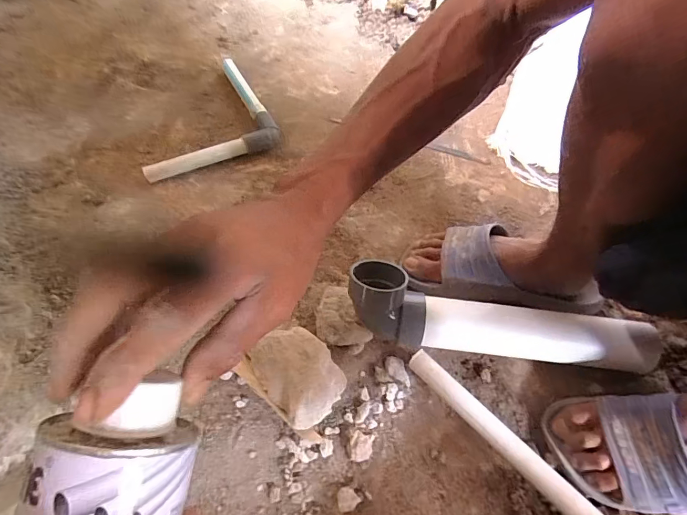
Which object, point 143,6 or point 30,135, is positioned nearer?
point 30,135

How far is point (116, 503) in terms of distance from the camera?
0.151 m

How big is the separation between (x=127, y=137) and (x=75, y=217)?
0.600 feet

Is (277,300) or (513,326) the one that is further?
(513,326)

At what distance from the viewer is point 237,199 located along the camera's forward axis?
638 mm

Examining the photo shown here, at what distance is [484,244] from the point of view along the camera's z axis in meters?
0.521

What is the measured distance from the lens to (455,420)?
0.467m

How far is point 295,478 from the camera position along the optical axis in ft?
1.399

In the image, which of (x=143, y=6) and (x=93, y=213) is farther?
(x=143, y=6)

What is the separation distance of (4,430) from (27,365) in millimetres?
80

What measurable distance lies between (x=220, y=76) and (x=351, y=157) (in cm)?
66.3

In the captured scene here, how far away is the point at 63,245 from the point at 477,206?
0.640 metres

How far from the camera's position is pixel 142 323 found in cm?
16.6

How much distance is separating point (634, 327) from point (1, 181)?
3.025 feet

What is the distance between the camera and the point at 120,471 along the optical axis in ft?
0.499

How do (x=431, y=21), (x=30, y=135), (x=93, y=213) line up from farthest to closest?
(x=30, y=135), (x=93, y=213), (x=431, y=21)

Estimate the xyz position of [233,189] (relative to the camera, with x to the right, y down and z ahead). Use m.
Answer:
(-0.182, -0.112, 0.652)

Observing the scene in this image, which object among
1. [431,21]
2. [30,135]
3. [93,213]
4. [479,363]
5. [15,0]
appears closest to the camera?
[431,21]

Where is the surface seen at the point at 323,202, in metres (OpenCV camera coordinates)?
(-0.013, -0.036, 0.253)

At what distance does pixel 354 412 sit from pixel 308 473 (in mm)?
82

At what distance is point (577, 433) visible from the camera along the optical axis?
16.76 inches

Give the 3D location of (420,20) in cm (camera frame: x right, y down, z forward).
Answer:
(17.6, -54.0, 90.0)

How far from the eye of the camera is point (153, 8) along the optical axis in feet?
2.974
